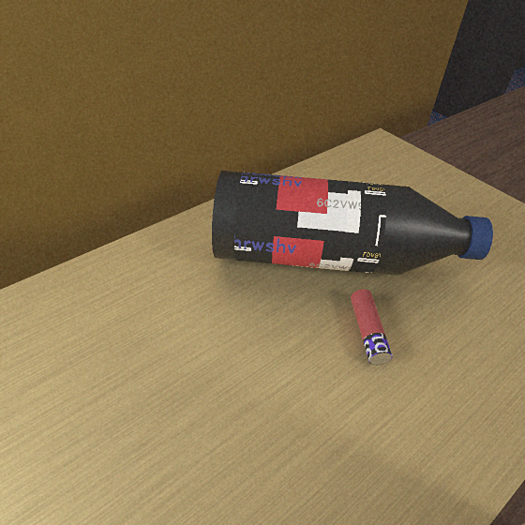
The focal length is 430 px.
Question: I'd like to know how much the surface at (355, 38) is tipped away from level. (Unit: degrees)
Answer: 90 deg

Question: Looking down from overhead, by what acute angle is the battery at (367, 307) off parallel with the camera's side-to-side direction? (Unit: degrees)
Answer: 85 deg

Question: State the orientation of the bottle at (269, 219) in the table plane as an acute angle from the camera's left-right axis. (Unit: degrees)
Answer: 6 deg

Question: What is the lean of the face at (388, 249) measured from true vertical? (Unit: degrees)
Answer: 16 deg

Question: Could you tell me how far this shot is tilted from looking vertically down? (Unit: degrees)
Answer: 45 deg

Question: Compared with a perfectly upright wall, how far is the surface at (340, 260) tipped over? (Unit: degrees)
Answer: 8 deg

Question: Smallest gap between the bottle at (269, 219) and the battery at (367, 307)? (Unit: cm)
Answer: 1.5 cm

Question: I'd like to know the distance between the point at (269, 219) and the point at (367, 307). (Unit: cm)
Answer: 8.4 cm

